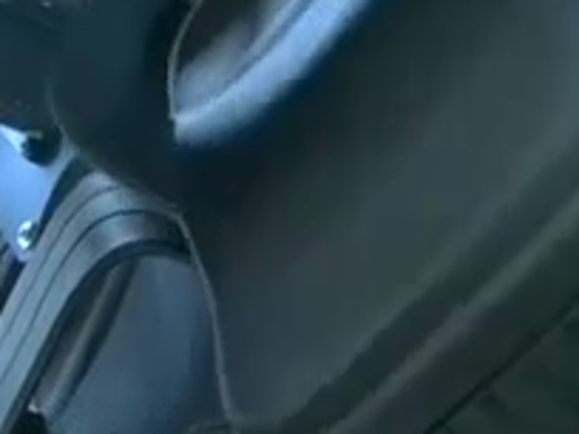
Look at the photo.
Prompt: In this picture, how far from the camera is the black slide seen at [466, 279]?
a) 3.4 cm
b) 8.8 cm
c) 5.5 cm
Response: b) 8.8 cm

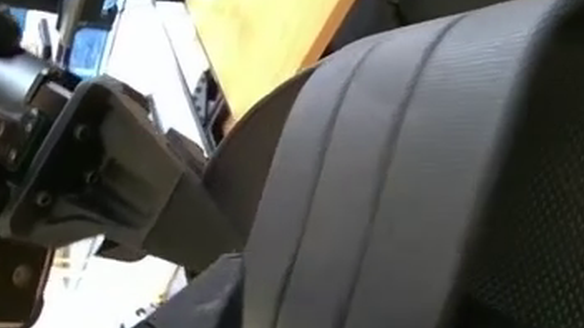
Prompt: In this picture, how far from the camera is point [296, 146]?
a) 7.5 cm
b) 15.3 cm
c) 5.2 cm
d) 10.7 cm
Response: d) 10.7 cm

